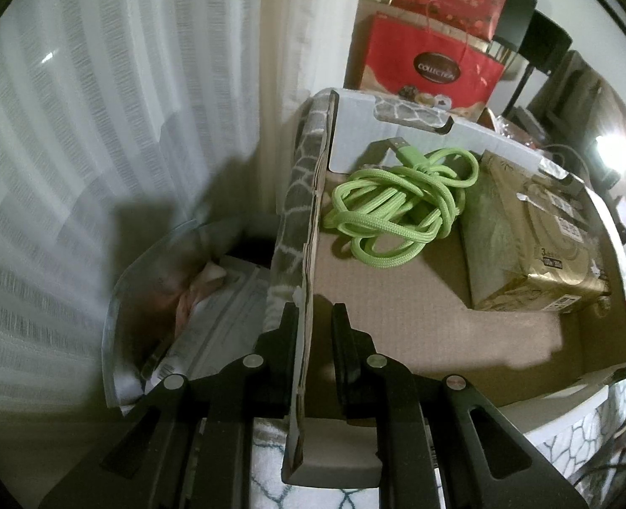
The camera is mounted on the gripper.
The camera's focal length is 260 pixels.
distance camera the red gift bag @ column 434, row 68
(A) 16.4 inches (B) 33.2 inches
A
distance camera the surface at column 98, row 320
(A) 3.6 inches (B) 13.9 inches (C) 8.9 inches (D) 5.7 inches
C
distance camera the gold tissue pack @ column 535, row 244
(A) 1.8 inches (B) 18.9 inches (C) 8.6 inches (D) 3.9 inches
D
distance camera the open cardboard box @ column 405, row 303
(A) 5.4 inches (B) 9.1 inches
A
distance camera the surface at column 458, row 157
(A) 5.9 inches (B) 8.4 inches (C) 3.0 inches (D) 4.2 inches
A
